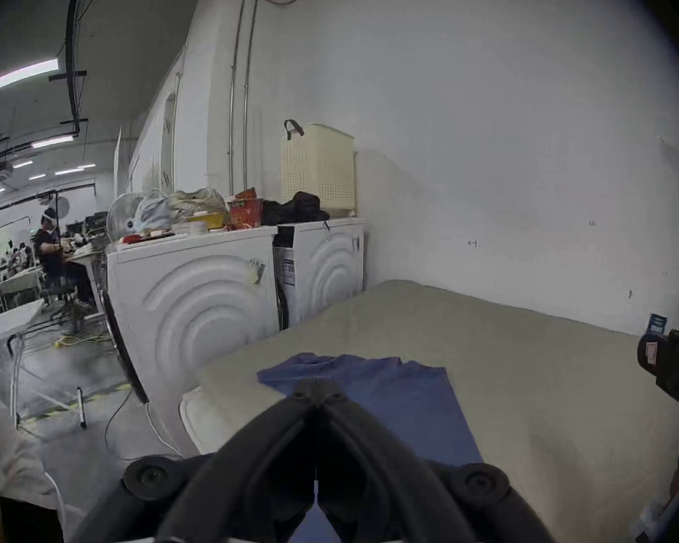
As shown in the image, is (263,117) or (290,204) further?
(263,117)

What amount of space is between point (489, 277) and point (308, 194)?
0.983m

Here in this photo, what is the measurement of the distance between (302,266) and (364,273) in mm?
663

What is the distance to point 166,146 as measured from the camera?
70.62 inches

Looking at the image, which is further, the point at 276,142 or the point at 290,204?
the point at 276,142

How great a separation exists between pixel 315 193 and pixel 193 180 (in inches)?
43.24

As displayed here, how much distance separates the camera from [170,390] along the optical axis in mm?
536

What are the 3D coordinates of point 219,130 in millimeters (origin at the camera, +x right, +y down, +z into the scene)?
(-813, -1009, 1344)

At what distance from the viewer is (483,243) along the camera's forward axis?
1.070 meters

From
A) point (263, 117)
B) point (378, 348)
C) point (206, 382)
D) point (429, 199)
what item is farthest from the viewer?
point (263, 117)

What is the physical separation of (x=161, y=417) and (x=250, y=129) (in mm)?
1849

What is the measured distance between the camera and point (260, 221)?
0.823 meters

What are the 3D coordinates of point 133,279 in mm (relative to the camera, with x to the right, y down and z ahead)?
(-512, 13, 449)

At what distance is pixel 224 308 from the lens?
68.1 centimetres

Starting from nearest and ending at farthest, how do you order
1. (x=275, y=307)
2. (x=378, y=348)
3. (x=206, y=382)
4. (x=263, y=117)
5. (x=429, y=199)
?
1. (x=206, y=382)
2. (x=378, y=348)
3. (x=275, y=307)
4. (x=429, y=199)
5. (x=263, y=117)

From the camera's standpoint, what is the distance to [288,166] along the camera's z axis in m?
1.161

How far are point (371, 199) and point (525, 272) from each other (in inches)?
37.44

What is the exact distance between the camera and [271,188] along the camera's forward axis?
1727 millimetres

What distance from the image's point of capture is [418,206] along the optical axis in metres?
1.238

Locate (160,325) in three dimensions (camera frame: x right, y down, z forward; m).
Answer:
(-0.484, 0.145, 0.514)

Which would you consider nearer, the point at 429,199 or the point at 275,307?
the point at 275,307

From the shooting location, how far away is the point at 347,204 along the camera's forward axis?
4.348 feet

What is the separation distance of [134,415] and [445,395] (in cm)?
184.2
